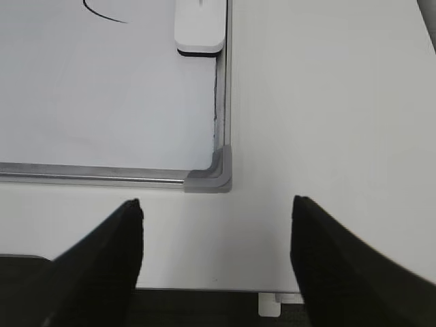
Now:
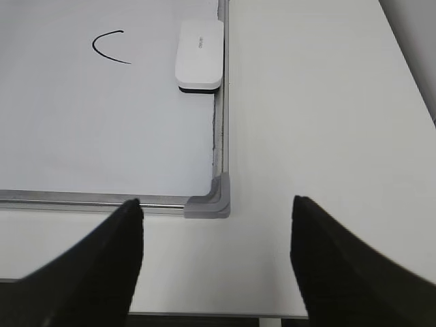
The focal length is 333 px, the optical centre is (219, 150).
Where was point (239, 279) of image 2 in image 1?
[239, 255]
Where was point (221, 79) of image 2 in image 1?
[223, 41]
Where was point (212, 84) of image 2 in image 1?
[214, 46]
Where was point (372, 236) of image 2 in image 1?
[377, 212]
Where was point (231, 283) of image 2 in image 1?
[231, 259]
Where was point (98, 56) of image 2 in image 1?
[90, 15]
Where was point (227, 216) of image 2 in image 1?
[228, 191]
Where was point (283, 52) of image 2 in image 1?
[291, 9]
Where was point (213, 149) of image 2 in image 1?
[214, 119]
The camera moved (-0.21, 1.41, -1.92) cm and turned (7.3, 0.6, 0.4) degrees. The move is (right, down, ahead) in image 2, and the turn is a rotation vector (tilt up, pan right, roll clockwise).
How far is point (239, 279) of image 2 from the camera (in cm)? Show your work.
Same point in image 1: (239, 255)
Lens distortion: small
Without the rotation = (239, 255) rotated by (-7.3, -0.6, -0.4) degrees = (237, 304)
Disparity in y = 304 - 279 = 25 px
Pixels from centre = 304 - 150 = 154 px
Depth = (focal length * move down - pixels from centre * move ahead) / disparity = (333 * 1.41 - 154 * (-1.92)) / 25 = (469.53 - (-295.68)) / 25 = 765.21 / 25 = 30.6 cm
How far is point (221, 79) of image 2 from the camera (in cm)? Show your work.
Same point in image 1: (223, 41)
Lens distortion: small
Without the rotation = (223, 41) rotated by (-7.3, -0.6, -0.4) degrees = (219, 86)
Disparity in y = 86 - 79 = 7 px, too small to triangulate
Depth ≈ 42.2 cm
